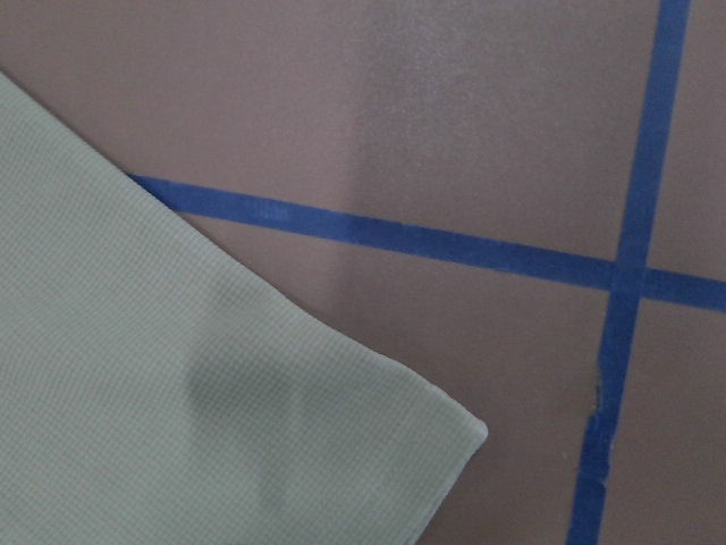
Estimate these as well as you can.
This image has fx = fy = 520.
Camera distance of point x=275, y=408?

Estimated at 6.8 inches.

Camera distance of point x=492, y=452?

Estimated at 6.7 inches.

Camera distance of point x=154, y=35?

Estimated at 7.2 inches.

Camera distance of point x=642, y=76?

Estimated at 7.0 inches.

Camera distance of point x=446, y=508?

Estimated at 6.7 inches.

